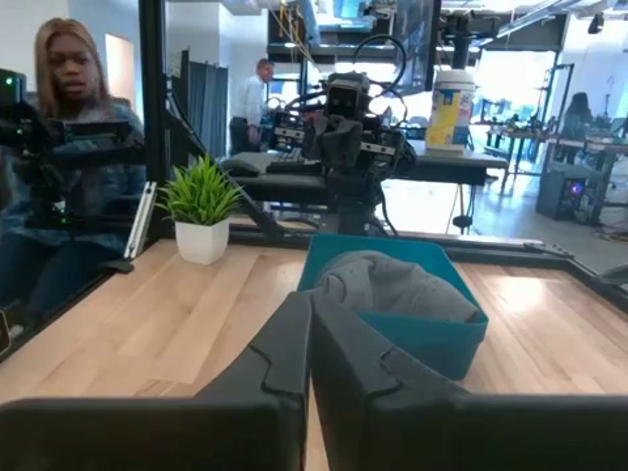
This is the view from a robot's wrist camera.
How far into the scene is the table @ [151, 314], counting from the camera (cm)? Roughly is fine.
~51 centimeters
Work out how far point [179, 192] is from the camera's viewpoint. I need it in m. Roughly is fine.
~0.66 meters
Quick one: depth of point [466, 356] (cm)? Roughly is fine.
~43 centimeters
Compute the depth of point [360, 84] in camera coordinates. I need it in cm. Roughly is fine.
~60 centimeters
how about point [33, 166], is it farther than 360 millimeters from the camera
Yep
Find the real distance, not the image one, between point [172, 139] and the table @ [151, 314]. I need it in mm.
~384 millimeters
